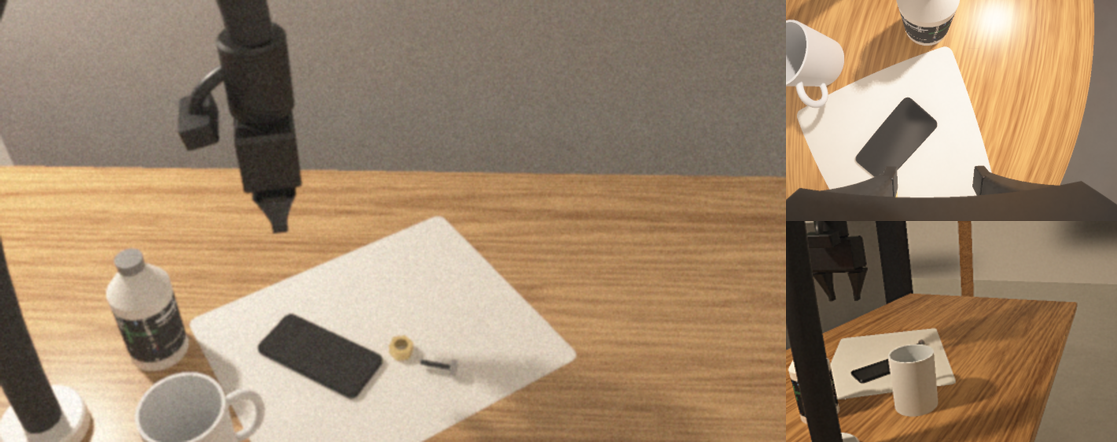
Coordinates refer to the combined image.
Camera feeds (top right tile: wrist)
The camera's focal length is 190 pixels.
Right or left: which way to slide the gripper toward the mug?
left

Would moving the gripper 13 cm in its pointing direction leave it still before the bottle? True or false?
false

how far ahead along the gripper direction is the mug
about 13.9 cm

